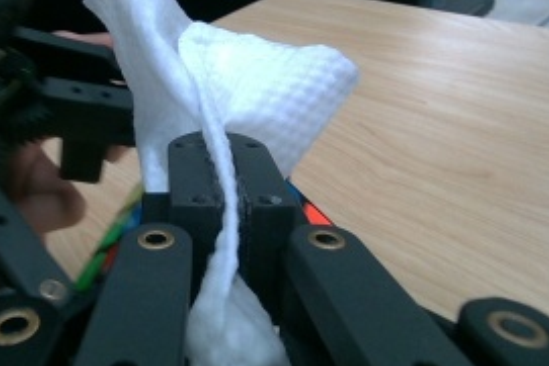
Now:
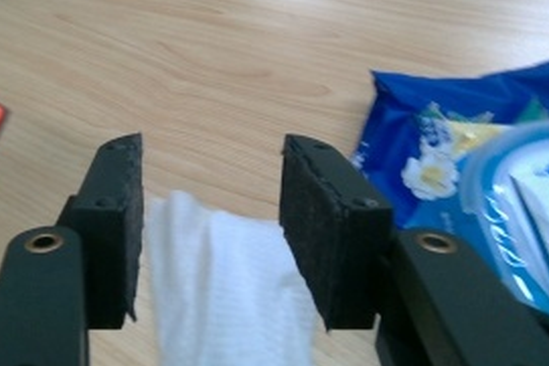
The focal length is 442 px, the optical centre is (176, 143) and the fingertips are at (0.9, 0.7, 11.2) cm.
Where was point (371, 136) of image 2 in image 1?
out of view
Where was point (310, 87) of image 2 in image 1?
[544, 198]
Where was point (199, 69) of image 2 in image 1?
[408, 159]
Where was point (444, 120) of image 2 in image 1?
out of view
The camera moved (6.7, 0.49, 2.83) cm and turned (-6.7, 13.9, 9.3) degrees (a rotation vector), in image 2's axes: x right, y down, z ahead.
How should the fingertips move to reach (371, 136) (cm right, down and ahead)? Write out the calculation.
Same point in image 1: out of view, so can't triangulate
Estimated depth ≈ 22.5 cm
Right of the camera = (x - centre x) * depth / focal length = (371 - 176) * 22.5 / 442 = 9.9 cm
Down from the camera = (y - centre y) * depth / focal length = (136 - 143) * 22.5 / 442 = -0.4 cm
Offset = (right, down, depth) - fingertips = (9.9, -0.4, 22.5) - (0.9, 0.7, 11.2) = (9.0, -1.1, 11.3) cm
Is that point where the fingertips would close? no
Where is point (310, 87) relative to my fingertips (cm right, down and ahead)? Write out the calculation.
Same point in image 1: (544, 198)
Lens distortion: small
Corrected for the turn = (544, 198) rotated by (6.7, -13.9, -9.3) degrees = (390, 98)
Disparity in x = 390 - 310 = 80 px
Pixels from centre = 390 - 176 = 214 px
Depth = (focal length * move right - pixels from centre * move ahead) / disparity = (442 * 6.7 - 214 * 2.83) / 80 = (2961.4 - 605.62) / 80 = 2355.78 / 80 = 29.4 cm
Right of the camera = (x - centre x) * depth / focal length = (310 - 176) * 29.4 / 442 = 8.9 cm
Down from the camera = (y - centre y) * depth / focal length = (87 - 143) * 29.4 / 442 = -3.7 cm
Offset = (right, down, depth) - fingertips = (8.9, -3.7, 29.4) - (0.9, 0.7, 11.2) = (8.0, -4.4, 18.2) cm
Is that point where the fingertips would close? no
